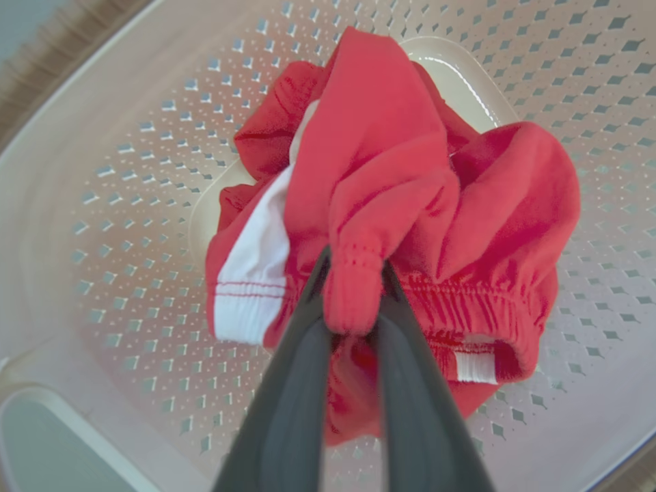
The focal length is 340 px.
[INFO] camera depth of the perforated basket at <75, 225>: 13.2 centimeters
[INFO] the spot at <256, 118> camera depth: 17.6 centimeters
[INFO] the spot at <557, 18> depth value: 14.2 centimeters
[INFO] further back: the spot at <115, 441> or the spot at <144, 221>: the spot at <144, 221>
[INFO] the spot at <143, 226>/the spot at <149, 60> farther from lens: the spot at <143, 226>
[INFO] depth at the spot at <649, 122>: 14.1 centimeters
